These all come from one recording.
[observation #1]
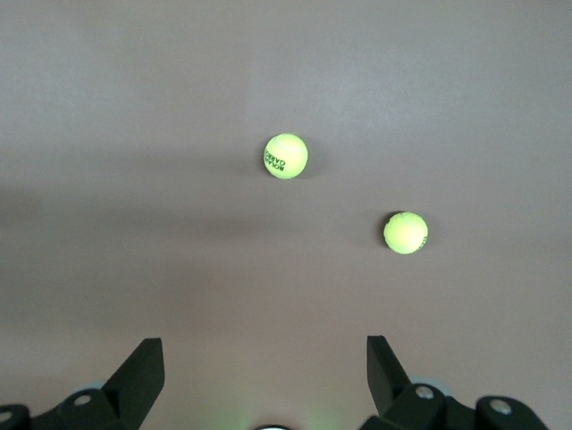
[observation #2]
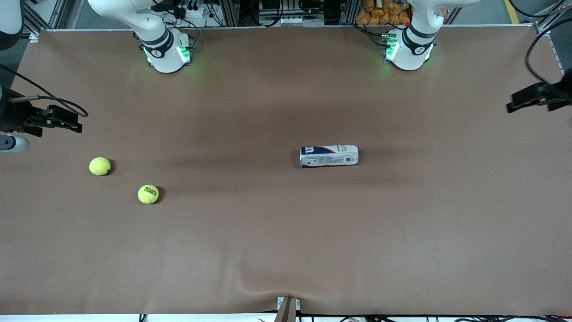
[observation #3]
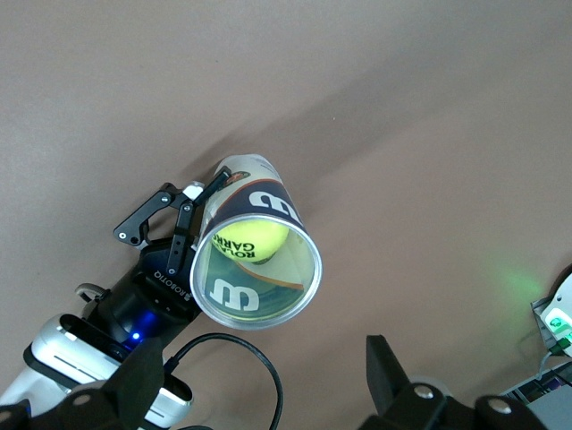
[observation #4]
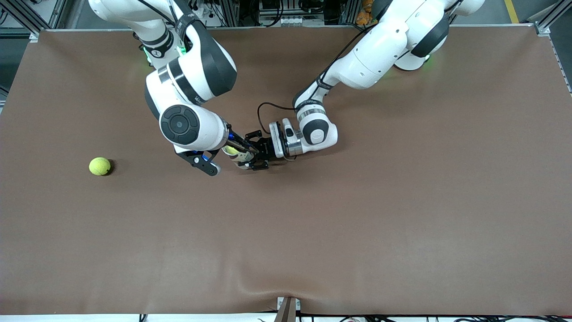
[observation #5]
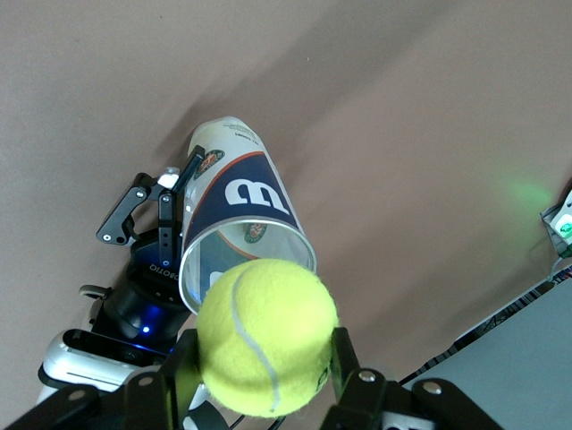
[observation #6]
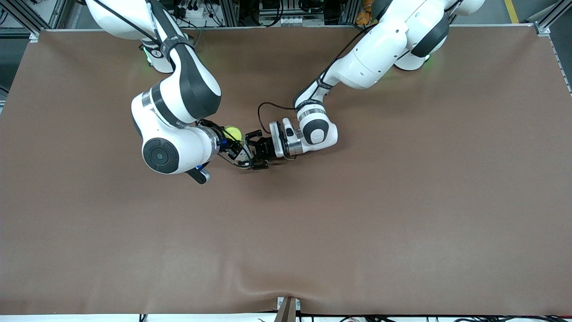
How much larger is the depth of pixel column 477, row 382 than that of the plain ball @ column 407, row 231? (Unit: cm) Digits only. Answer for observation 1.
12.9
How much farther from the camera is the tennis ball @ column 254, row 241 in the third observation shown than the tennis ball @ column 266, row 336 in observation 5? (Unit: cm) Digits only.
11.6
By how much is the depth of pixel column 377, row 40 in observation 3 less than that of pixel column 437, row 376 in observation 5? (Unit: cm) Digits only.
86.0
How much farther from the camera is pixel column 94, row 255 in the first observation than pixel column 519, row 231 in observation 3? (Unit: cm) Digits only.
12.5
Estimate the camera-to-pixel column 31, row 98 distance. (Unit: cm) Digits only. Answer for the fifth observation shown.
29.5
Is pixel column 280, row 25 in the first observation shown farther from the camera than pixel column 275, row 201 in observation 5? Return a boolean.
true
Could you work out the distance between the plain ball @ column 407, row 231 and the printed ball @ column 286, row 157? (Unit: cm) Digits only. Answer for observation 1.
22.0
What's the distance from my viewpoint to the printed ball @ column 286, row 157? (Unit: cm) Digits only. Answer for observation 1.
51.1
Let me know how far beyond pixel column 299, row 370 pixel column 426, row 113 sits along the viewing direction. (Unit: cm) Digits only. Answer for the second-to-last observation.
26.8
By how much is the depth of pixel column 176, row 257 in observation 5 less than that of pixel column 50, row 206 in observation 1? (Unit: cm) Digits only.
31.3
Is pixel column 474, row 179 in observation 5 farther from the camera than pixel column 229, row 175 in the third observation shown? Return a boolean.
true
